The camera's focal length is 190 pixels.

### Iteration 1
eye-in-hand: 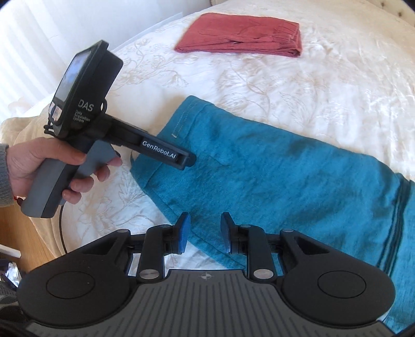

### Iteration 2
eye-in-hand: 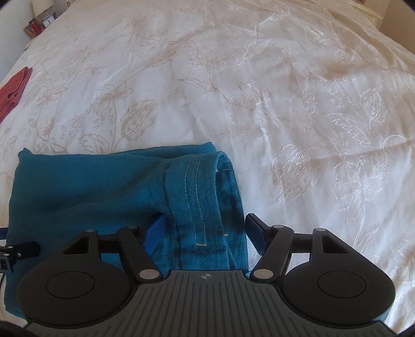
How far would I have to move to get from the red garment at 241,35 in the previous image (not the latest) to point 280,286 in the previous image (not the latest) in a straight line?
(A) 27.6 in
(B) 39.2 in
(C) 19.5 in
C
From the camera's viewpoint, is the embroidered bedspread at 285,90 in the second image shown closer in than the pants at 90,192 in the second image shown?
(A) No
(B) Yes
A
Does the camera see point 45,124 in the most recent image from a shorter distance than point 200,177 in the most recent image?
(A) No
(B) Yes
A
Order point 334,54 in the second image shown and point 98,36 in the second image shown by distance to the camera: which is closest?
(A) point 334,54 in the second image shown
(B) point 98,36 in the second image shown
A
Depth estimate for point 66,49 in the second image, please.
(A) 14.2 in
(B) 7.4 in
A
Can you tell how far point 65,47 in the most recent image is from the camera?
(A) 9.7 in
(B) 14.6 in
B
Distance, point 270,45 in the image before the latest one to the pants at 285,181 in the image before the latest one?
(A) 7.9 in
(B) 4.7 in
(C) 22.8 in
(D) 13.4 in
D
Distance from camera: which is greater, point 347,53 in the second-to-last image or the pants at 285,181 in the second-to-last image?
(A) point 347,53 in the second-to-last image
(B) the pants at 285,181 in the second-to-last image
A
